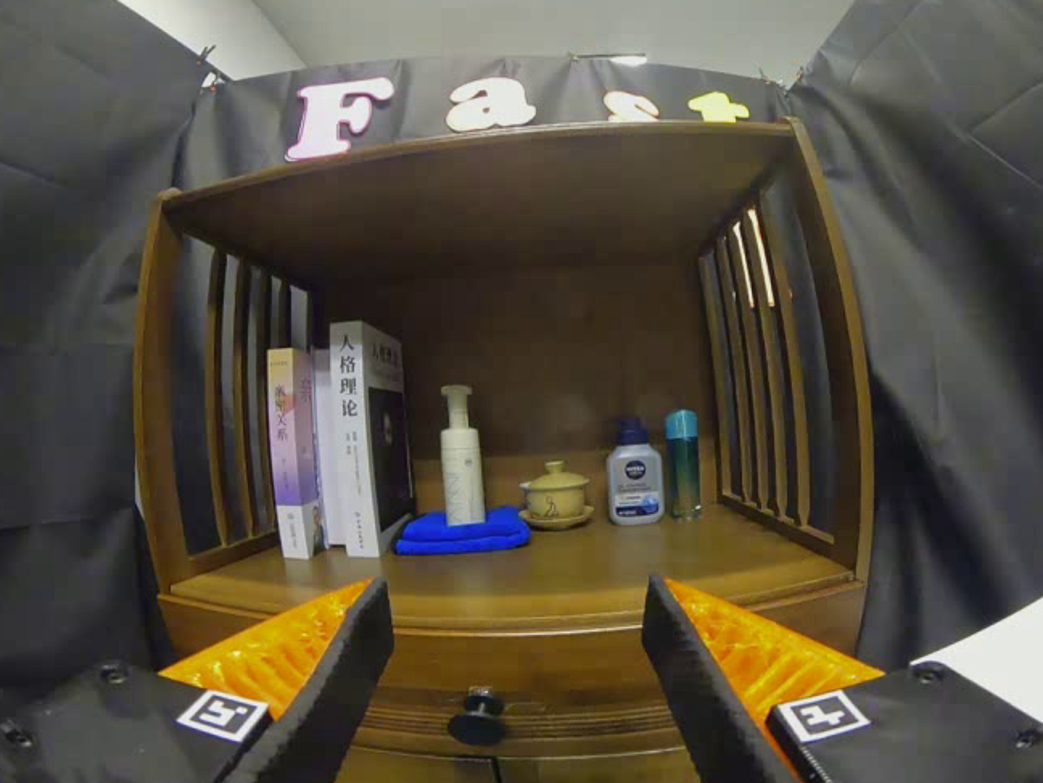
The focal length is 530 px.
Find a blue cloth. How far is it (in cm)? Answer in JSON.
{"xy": [499, 530], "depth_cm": 51.4}
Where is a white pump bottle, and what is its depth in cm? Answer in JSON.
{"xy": [457, 439], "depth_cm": 57.7}
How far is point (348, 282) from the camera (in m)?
0.68
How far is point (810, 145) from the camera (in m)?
0.34
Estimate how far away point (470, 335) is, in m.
0.70
